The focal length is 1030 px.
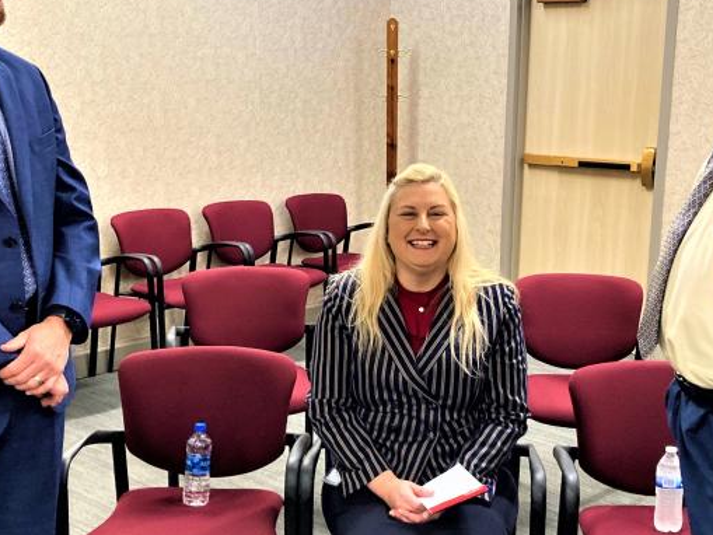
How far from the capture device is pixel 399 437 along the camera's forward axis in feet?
7.81

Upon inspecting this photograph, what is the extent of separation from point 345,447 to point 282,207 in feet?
14.0

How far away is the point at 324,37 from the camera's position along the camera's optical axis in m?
6.59

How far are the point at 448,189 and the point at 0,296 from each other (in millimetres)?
1063

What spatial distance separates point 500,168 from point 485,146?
19cm

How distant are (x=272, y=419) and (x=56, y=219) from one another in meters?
0.85

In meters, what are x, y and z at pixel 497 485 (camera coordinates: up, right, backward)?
(-0.50, 0.33, -2.36)

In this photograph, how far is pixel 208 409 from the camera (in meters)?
2.75

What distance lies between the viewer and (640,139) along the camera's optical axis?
240 inches

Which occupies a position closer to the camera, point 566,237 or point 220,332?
point 220,332

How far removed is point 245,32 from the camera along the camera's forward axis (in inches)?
241

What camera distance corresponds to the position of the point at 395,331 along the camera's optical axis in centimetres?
242

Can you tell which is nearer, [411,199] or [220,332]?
[411,199]

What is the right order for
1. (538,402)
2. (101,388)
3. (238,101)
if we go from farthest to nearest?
(238,101), (101,388), (538,402)

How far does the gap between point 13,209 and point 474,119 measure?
5.04 meters

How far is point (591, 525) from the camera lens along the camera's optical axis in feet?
8.05

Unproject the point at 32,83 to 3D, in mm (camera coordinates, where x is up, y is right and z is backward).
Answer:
(374, -659, -2157)

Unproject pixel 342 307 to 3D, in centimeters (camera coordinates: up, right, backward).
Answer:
(-10, -3, -245)

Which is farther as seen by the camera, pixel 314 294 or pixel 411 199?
pixel 314 294

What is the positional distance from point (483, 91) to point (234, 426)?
14.4 ft

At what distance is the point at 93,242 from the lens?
221cm

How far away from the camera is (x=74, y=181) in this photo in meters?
2.23

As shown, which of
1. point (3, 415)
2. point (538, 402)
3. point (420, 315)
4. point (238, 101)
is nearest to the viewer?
point (3, 415)
